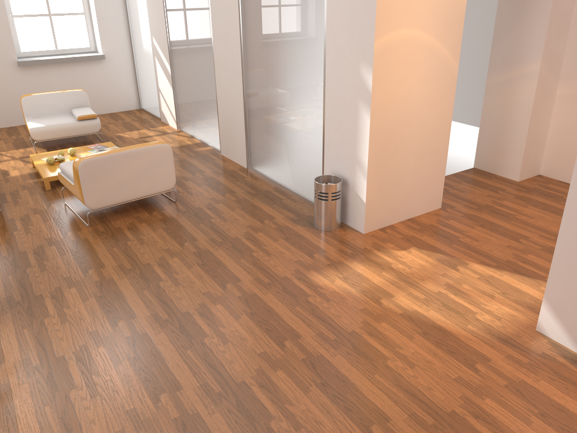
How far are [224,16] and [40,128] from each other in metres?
3.01

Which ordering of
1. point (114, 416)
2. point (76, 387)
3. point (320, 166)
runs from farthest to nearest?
point (320, 166) > point (76, 387) > point (114, 416)

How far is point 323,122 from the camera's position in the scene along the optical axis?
4.57 metres

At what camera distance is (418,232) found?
445 cm

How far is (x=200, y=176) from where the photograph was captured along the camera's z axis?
585 cm

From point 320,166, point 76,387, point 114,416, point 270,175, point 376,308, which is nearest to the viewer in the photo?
point 114,416

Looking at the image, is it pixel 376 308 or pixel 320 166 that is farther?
pixel 320 166

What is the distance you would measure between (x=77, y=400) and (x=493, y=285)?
2852 millimetres

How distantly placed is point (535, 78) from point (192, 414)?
4619mm

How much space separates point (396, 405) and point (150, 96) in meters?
7.26

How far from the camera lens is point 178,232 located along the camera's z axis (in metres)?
4.53

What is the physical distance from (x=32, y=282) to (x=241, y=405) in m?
2.10

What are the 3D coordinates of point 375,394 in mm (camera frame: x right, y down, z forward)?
(471, 961, 2702)

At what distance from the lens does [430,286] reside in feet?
12.0

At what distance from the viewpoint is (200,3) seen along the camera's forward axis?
6.09m

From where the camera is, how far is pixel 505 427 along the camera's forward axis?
8.17 ft

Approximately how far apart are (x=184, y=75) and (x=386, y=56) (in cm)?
396

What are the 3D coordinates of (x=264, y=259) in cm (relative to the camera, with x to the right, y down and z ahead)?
(-19, 35, 405)

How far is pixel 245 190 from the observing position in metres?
5.42

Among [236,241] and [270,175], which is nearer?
[236,241]

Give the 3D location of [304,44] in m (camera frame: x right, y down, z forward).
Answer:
(0.15, -1.56, 4.53)

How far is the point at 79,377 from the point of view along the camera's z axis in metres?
2.85

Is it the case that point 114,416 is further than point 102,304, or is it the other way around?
point 102,304
